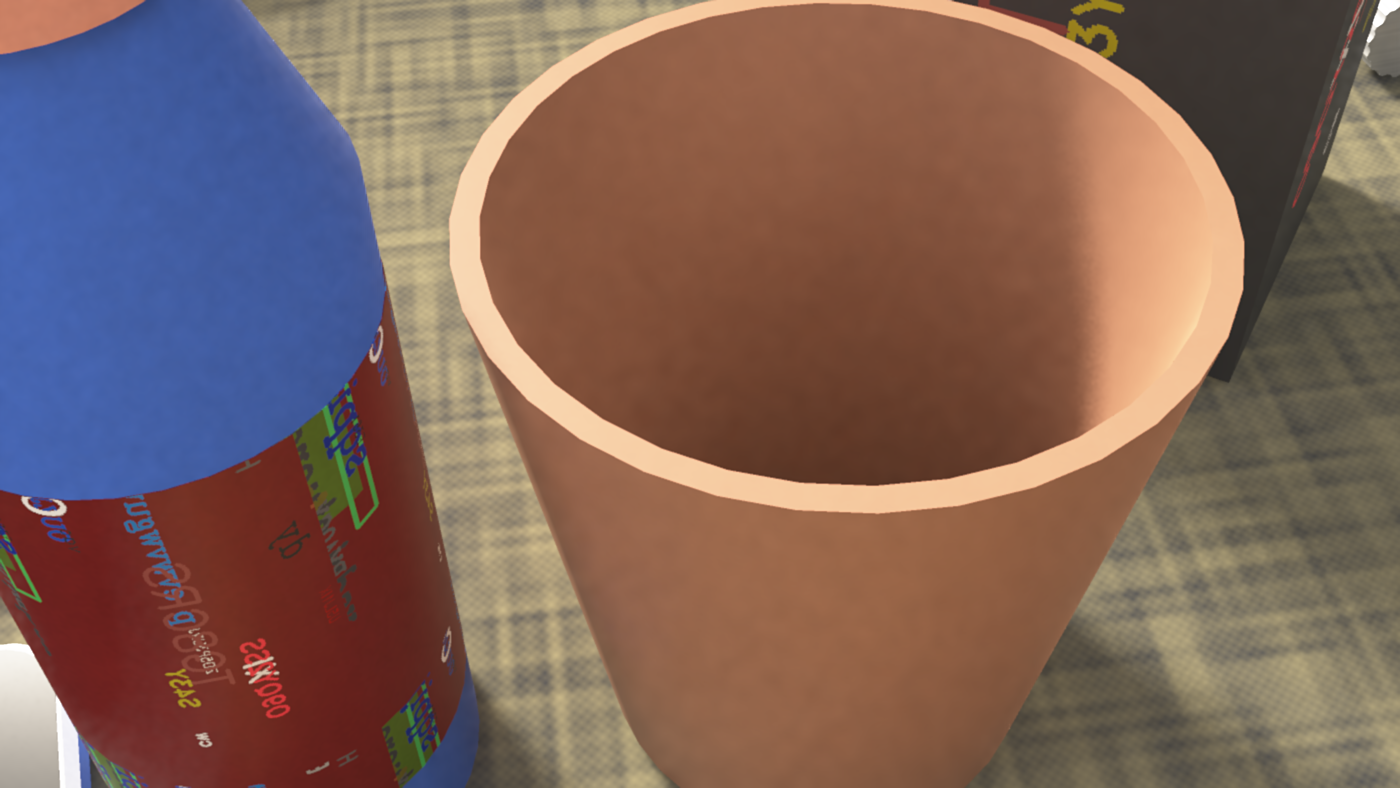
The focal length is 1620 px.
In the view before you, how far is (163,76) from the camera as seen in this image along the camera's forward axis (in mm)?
126

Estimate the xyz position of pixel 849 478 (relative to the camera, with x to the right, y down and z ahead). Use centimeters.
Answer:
(2.1, 1.2, 23.3)

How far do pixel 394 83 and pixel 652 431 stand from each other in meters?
0.127

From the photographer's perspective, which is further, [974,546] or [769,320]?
[769,320]

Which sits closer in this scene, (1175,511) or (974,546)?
(974,546)

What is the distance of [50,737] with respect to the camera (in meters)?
0.205

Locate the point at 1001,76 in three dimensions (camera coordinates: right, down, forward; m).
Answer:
(0.035, -0.037, 0.188)

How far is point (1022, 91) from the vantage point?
0.188 metres

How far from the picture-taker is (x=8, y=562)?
0.152m

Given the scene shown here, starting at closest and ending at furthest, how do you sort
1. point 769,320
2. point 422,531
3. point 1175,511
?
point 422,531
point 769,320
point 1175,511

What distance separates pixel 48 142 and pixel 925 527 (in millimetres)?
77

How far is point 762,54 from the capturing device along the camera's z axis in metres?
0.193

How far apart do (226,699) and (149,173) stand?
0.202ft

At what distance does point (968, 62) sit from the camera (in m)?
0.190

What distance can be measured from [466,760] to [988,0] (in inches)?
4.96

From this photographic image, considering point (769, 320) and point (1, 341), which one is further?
point (769, 320)

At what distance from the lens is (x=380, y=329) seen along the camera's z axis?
0.155 metres

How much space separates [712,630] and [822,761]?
0.031 m

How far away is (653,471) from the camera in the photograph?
0.141m

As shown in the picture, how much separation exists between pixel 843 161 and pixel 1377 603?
0.099 meters

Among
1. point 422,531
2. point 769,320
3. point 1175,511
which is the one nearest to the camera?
point 422,531

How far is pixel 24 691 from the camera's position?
210 millimetres

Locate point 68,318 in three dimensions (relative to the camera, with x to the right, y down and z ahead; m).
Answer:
(-0.050, -0.006, 0.129)
